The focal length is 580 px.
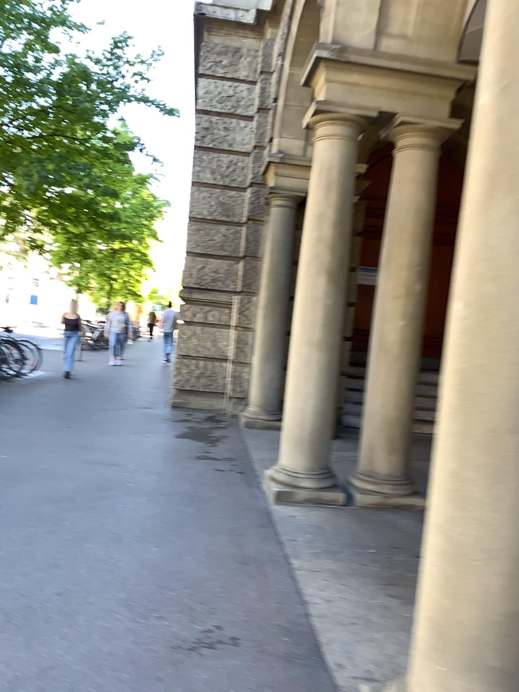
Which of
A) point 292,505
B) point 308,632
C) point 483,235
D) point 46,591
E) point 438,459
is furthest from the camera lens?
point 292,505

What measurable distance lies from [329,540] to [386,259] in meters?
2.23

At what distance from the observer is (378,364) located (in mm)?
4750

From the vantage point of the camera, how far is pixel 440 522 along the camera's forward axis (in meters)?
1.79

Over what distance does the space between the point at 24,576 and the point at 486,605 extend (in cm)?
239

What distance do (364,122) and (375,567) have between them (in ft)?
11.1

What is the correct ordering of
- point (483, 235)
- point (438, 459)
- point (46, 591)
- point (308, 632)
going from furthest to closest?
point (46, 591)
point (308, 632)
point (438, 459)
point (483, 235)

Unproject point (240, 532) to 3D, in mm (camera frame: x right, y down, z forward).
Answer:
(-133, 1251, 3840)

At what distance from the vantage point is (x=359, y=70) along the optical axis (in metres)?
4.50

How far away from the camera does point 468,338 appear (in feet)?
5.68

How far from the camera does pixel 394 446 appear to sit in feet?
15.5

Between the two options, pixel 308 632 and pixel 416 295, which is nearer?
pixel 308 632

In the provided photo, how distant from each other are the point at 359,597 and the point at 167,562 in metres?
1.09

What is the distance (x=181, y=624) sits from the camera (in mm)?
2689

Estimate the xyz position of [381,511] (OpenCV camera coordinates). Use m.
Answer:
(0.93, 1.28, 4.45)

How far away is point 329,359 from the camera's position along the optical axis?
464 cm

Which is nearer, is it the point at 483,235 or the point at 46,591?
the point at 483,235

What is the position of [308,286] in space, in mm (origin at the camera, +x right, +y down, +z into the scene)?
(378, -457, 4605)

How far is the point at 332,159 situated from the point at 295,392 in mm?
1892

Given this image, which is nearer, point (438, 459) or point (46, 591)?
point (438, 459)

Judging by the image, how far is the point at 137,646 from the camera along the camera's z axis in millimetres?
2502

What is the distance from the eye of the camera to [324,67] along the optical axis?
4492mm

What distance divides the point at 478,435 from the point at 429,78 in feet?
12.4
